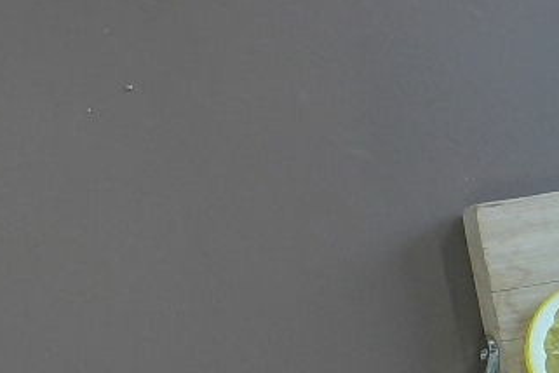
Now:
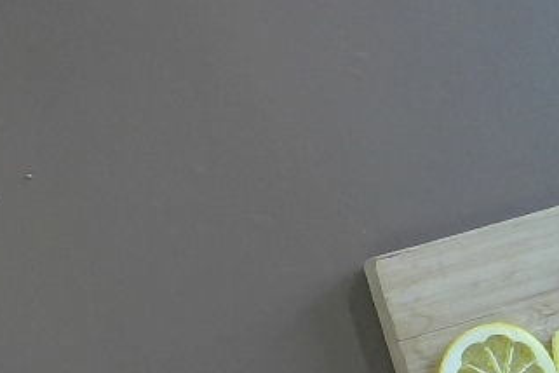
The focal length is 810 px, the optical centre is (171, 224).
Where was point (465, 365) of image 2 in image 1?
[558, 323]
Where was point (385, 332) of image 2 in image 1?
[478, 281]
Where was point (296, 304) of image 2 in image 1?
[388, 244]
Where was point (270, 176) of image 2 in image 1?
[375, 112]
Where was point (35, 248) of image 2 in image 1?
[130, 160]
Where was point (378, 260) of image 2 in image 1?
[480, 208]
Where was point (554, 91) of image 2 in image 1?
out of view
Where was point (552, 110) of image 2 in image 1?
out of view
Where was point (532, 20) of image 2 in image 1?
out of view
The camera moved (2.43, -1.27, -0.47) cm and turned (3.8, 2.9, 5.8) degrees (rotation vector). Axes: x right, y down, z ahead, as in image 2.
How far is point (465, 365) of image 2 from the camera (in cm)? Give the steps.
Match in image 1: (558, 323)
Lens distortion: small
Corrected for the turn = (558, 323) rotated by (-3.8, -2.9, -5.8) degrees = (522, 338)
Parallax in x = 522 - 465 = 57 px
Pixels from centre = 522 - 171 = 351 px
Depth = (focal length * move right - pixels from centre * move ahead) / parallax = (810 * 2.43 - 351 * (-0.47)) / 57 = (1968.3 - (-164.97)) / 57 = 2133.27 / 57 = 37.4 cm
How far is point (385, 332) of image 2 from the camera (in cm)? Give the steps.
Match in image 1: (478, 281)
Lens distortion: small
Corrected for the turn = (478, 281) rotated by (-3.8, -2.9, -5.8) degrees = (440, 305)
Parallax in x = 440 - 385 = 55 px
Pixels from centre = 440 - 171 = 269 px
Depth = (focal length * move right - pixels from centre * move ahead) / parallax = (810 * 2.43 - 269 * (-0.47)) / 55 = (1968.3 - (-126.43)) / 55 = 2094.73 / 55 = 38.1 cm
